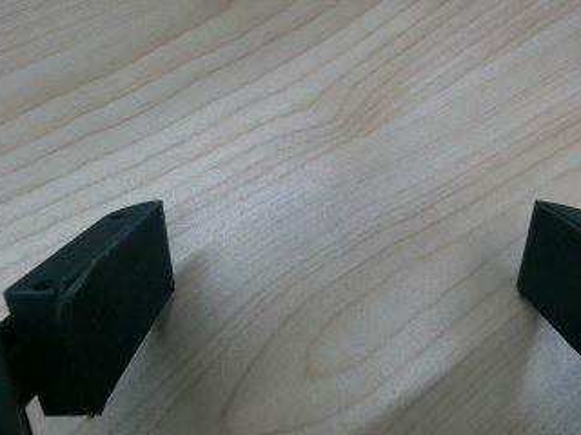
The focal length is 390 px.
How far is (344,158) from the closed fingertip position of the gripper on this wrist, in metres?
0.025

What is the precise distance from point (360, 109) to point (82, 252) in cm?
9.1

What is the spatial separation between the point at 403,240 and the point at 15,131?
0.120m

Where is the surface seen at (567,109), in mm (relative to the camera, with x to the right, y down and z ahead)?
(92, -36, 125)

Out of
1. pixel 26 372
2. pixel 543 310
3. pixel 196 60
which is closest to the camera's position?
pixel 26 372

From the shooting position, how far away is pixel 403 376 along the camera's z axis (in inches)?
3.58

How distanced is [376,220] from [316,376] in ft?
0.144

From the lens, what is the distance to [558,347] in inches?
3.65

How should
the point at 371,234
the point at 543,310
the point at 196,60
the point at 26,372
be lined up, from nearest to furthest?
the point at 26,372, the point at 543,310, the point at 371,234, the point at 196,60

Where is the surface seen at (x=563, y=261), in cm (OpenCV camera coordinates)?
(5.5, 0.9, 7.5)

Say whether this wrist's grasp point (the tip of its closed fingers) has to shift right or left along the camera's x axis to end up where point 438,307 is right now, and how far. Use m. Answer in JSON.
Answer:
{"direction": "right", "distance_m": 0.021}

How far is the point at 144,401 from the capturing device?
0.296ft

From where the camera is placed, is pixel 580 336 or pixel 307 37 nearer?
pixel 580 336

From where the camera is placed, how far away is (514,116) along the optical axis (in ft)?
0.405

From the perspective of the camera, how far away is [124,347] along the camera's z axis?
72 mm

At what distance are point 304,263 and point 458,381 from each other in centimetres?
4.7

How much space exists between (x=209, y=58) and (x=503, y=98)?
10.0 centimetres

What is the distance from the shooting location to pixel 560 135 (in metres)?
0.120

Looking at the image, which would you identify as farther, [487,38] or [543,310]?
[487,38]

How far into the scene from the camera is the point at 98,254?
0.217 feet

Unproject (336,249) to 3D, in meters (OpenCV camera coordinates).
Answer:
(0.013, 0.009, 0.105)

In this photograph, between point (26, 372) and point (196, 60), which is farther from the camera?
point (196, 60)

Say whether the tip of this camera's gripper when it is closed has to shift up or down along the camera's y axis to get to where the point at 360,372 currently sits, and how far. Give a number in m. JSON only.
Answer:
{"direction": "down", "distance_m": 0.030}

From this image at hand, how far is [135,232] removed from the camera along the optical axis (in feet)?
0.249

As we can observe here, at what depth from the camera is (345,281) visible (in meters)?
0.101

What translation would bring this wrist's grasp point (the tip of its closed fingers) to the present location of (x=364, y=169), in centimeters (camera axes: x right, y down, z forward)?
(0.5, -2.1, 0.4)

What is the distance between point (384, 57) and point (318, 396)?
0.110m
